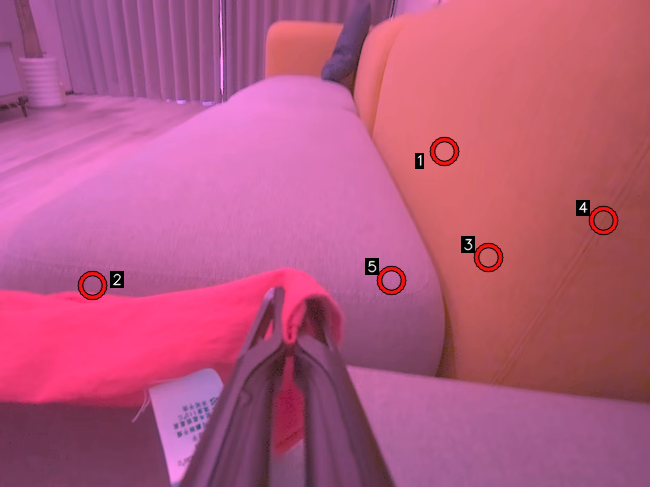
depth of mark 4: 263 mm.
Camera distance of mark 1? 519 mm.
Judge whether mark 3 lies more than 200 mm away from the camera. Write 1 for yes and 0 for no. 1
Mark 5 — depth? 377 mm.
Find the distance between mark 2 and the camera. 329 mm.
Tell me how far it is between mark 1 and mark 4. 283 mm.
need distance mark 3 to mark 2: 420 mm.
